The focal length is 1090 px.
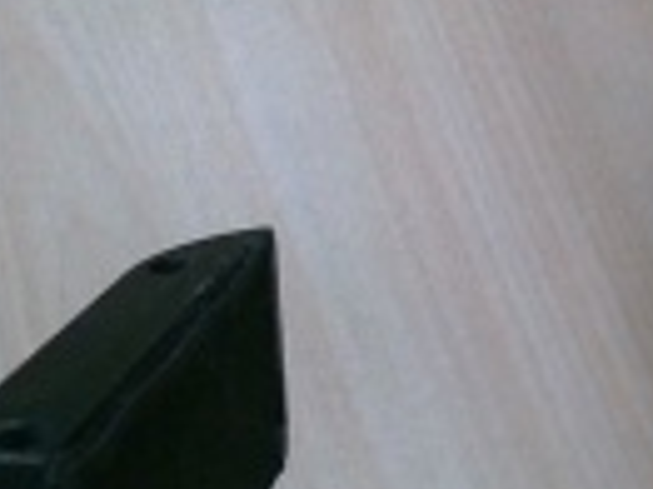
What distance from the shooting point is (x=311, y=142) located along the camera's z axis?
20.1 centimetres

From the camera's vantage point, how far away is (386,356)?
0.192 meters

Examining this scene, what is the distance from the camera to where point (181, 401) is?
0.083 meters

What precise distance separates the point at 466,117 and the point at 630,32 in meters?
0.033

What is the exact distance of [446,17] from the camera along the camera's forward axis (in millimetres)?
195

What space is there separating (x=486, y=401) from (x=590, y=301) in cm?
2.5

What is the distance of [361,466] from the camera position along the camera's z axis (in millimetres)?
192

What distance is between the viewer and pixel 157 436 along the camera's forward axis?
0.079 meters

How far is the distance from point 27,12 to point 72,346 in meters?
0.153

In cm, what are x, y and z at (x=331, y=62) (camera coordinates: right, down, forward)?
(0.2, -3.3, 20.1)

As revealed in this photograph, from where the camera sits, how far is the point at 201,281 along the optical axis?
9.2 cm

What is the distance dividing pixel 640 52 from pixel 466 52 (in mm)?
31

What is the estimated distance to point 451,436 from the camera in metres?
0.187

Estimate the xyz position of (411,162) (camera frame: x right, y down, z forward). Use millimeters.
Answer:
(15, -15, 194)

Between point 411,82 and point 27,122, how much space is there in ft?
0.242

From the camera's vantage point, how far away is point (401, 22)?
0.198 m

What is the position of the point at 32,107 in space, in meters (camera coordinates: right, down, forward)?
(-0.053, -0.026, 0.220)

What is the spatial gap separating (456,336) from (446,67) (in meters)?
0.048
